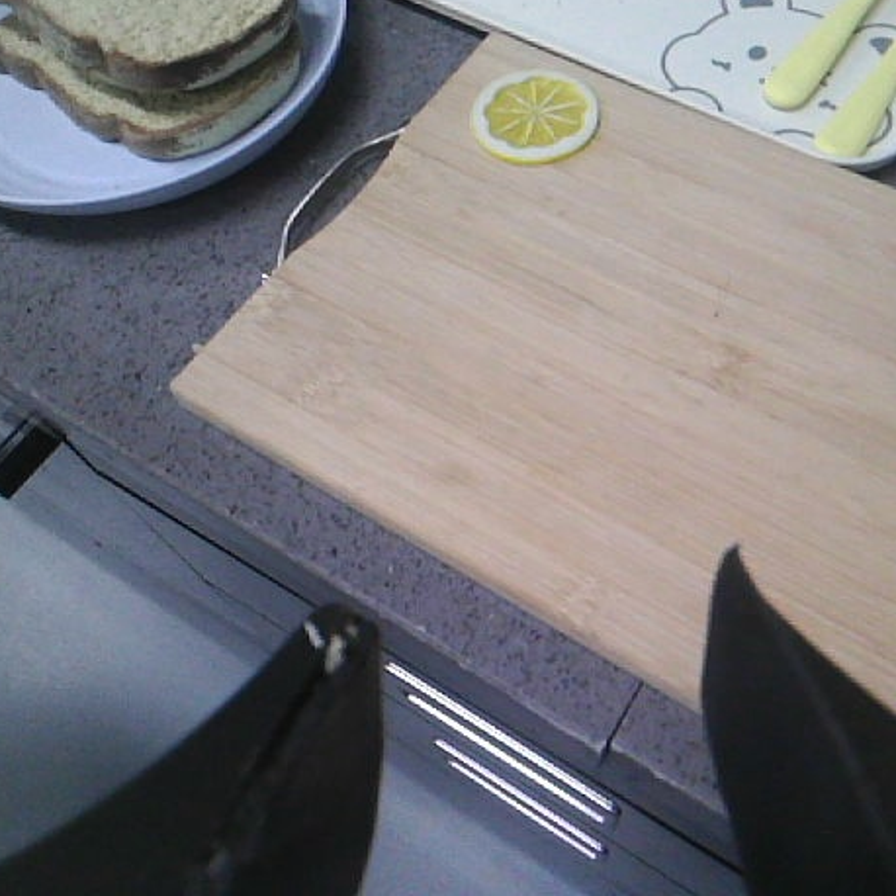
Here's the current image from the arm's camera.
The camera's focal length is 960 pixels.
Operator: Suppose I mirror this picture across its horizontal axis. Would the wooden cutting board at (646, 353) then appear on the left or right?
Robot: right
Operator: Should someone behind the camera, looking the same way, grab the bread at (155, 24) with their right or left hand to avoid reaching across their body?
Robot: left
